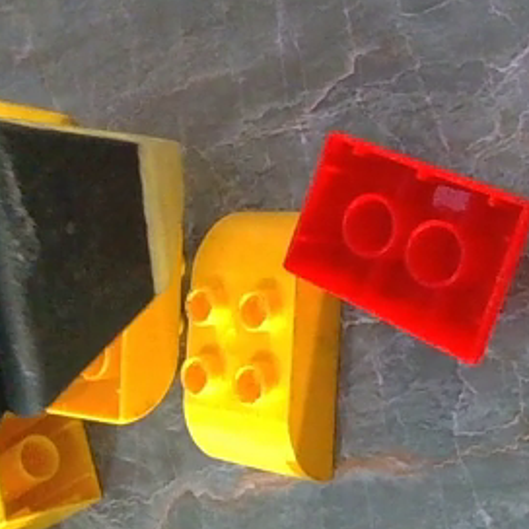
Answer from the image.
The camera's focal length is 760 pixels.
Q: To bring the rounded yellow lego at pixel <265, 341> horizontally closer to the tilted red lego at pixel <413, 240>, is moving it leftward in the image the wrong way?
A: yes
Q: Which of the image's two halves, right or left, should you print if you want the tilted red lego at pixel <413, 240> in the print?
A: right
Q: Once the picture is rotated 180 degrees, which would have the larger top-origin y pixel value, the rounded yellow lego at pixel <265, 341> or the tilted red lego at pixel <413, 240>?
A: the tilted red lego
